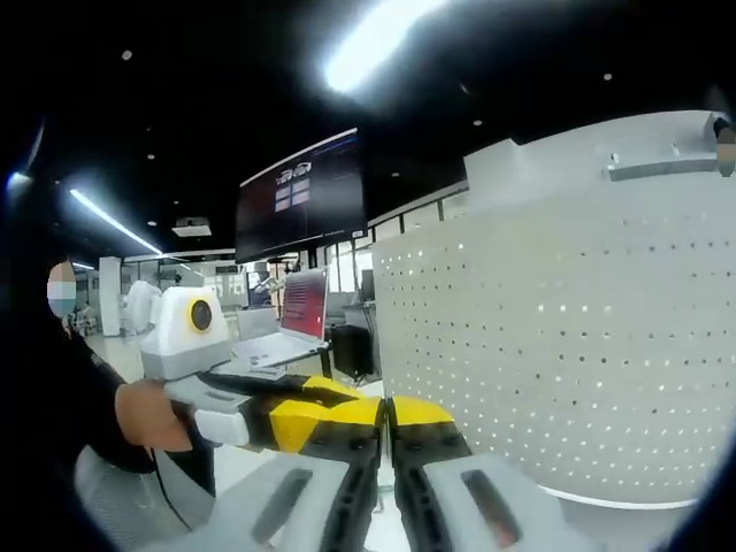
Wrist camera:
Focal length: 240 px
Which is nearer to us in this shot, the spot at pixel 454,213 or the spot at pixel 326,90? The spot at pixel 326,90
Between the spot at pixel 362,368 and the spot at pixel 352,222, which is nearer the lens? The spot at pixel 352,222
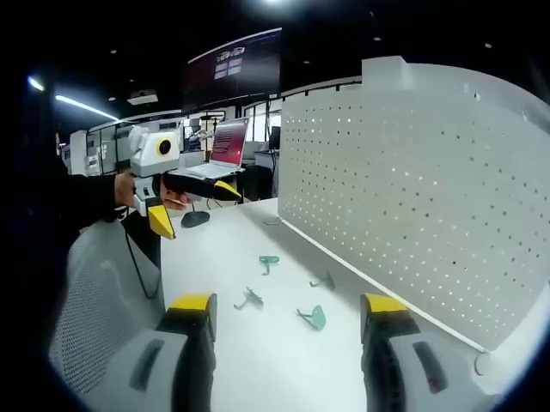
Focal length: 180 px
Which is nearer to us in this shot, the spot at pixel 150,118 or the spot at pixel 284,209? The spot at pixel 284,209
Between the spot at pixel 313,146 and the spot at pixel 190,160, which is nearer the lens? The spot at pixel 313,146
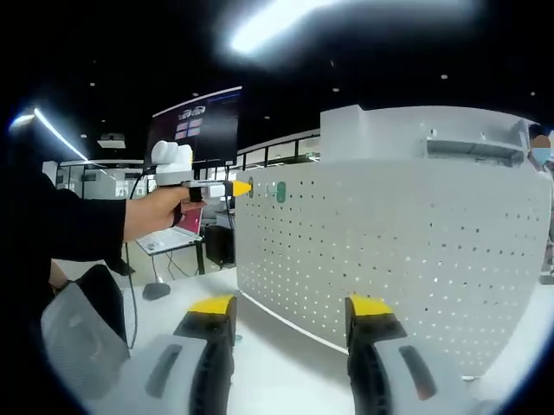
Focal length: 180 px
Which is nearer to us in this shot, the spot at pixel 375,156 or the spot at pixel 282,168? The spot at pixel 282,168
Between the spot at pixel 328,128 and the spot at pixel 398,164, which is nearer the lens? The spot at pixel 398,164
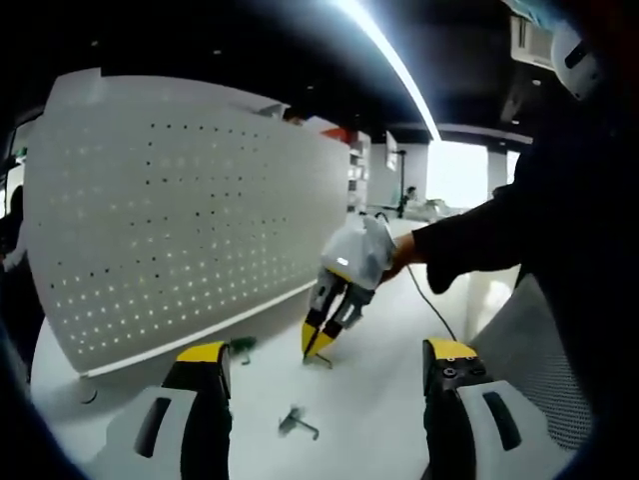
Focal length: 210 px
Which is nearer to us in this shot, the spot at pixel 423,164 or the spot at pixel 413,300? The spot at pixel 413,300
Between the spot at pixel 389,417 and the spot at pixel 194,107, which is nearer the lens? The spot at pixel 389,417
